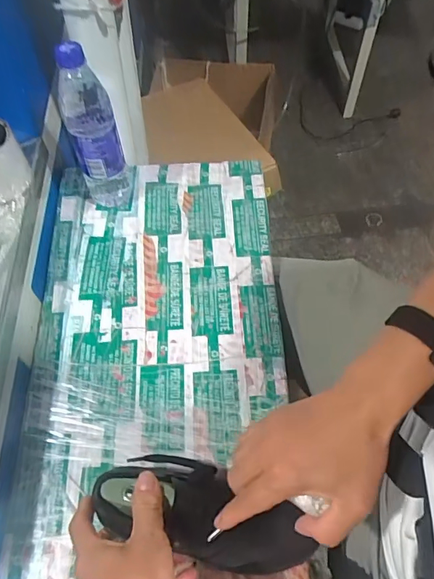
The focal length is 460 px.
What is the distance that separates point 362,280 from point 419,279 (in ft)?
3.42

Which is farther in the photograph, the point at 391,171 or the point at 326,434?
the point at 391,171

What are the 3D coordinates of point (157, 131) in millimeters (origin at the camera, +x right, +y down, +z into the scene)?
(-138, -365, 1096)

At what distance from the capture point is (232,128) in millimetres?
1064

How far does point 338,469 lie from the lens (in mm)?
329

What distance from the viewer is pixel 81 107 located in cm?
59.7

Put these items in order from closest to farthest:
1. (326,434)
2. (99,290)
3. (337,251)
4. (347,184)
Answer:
(326,434) → (99,290) → (337,251) → (347,184)

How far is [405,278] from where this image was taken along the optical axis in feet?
4.95

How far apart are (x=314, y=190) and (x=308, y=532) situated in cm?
151.5

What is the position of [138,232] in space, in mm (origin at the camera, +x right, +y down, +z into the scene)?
(-116, -82, 685)

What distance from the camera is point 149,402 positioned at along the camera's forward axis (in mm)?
540

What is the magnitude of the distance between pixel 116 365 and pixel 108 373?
0.01 meters

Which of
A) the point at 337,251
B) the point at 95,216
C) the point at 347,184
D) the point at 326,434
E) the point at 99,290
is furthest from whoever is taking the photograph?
the point at 347,184

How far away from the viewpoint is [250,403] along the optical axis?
1.760 feet

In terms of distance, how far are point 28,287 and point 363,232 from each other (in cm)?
123.5

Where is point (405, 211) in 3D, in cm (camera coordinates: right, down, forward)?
(65.3, -26.9, 159.2)

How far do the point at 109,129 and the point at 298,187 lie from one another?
1.17 meters

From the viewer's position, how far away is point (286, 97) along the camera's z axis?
6.505 ft

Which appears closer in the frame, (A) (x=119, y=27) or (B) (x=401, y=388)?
(B) (x=401, y=388)

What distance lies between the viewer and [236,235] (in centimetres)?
67.6

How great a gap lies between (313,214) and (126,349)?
1.25 meters

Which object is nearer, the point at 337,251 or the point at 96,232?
the point at 96,232

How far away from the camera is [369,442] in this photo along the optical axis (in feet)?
1.10
